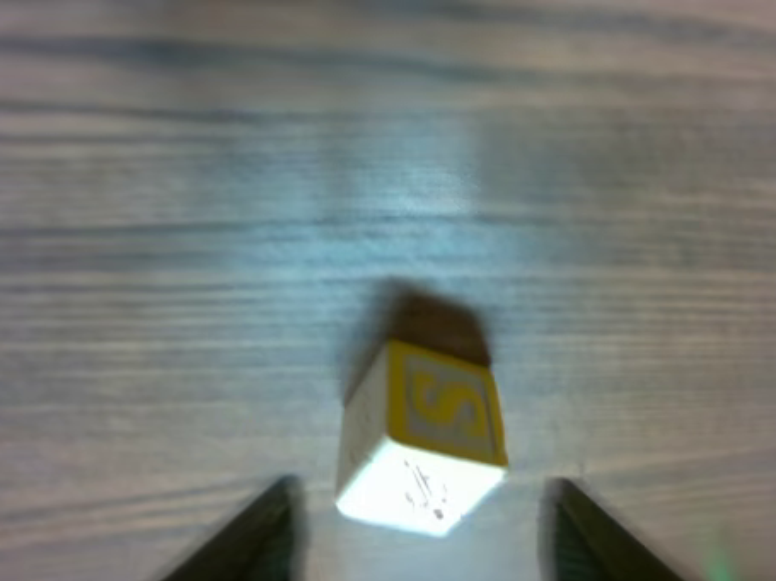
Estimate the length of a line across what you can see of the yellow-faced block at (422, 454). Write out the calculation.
True span ≈ 4.2 cm
Edge pixels: (408, 528), (443, 354)
Apparent span = √((443 − 408)² + (528 − 354)²) = 177 px
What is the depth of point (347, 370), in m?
0.139
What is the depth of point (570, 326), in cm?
13.2
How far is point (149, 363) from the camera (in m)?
0.134
